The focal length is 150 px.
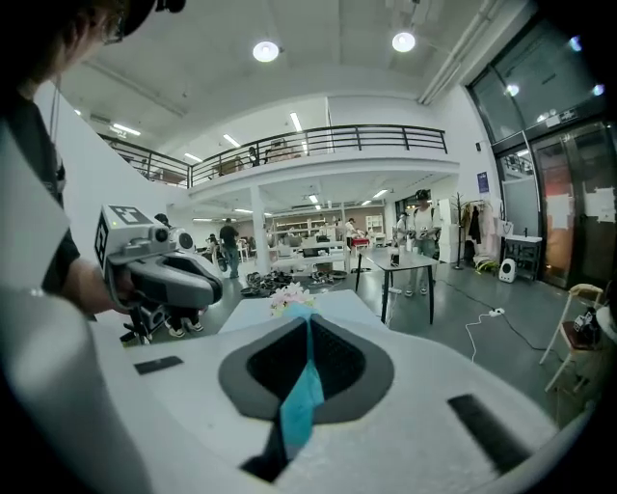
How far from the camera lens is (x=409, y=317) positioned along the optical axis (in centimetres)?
147.4

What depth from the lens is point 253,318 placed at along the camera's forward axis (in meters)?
0.64

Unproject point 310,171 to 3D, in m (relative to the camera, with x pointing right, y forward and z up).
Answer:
(0.021, 3.195, 1.660)

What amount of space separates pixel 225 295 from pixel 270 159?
3.59m

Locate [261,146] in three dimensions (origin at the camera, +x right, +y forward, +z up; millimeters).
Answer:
(-1383, 3621, 2760)

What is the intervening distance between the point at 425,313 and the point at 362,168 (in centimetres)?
307.2

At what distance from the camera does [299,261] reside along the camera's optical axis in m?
3.90

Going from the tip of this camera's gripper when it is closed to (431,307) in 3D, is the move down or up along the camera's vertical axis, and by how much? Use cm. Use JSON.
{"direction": "down", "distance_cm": 66.7}

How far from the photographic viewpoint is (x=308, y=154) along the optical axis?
3396mm

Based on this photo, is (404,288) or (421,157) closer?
(404,288)

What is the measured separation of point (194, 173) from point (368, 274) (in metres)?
6.30

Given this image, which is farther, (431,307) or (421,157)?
(421,157)

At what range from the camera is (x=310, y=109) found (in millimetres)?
4044

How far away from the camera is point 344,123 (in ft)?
10.57

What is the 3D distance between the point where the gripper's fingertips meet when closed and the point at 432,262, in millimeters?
1679

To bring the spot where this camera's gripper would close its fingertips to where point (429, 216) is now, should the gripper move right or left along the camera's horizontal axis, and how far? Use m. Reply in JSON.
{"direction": "right", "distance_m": 1.829}

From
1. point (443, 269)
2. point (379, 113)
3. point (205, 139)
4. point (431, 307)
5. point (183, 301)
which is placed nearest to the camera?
point (183, 301)

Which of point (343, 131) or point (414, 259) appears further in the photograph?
point (343, 131)

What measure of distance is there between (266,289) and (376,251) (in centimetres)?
203.5

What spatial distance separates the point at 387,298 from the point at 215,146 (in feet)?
25.69

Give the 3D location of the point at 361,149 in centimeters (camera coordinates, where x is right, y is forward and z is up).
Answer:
(125.5, 311.8, 229.7)

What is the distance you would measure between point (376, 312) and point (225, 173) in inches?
197.28

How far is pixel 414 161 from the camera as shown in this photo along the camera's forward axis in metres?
2.85

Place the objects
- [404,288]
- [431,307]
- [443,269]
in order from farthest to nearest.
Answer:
[443,269] → [404,288] → [431,307]

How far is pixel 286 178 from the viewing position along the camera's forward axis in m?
3.28

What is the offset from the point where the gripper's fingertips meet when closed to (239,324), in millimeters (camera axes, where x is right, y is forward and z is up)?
(-320, 479, -330)

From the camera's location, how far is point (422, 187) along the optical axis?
14.127 ft
